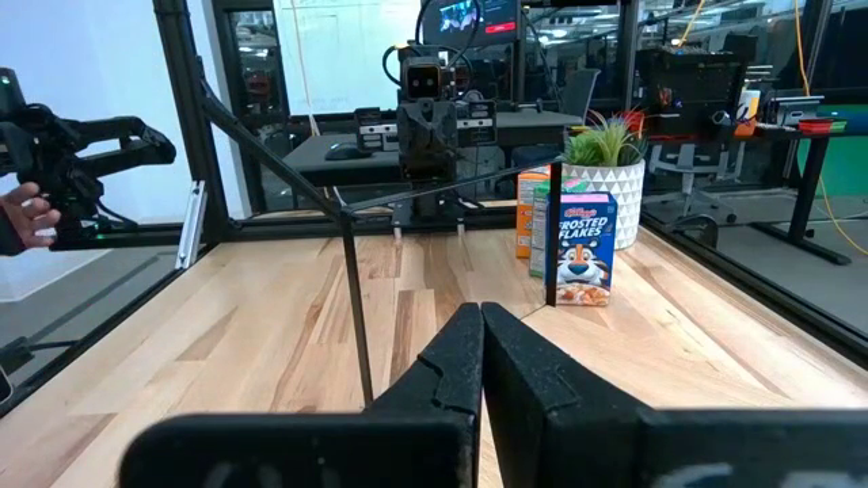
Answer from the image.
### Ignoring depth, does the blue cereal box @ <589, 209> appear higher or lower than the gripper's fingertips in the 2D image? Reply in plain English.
In the 2D image, the blue cereal box @ <589, 209> appears higher than the gripper's fingertips.

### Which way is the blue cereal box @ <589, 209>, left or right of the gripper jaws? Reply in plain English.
In the photo, the blue cereal box @ <589, 209> is found to the right of the gripper.

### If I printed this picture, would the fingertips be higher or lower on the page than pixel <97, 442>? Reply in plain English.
The fingertips are higher in the picture.

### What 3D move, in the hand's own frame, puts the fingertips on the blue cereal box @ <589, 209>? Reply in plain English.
The TCP reaches the blue cereal box @ <589, 209> after a tool-frame translation of 0.144 m right, 0.073 m down and 0.358 m forward.

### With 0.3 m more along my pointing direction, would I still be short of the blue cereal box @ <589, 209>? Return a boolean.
True

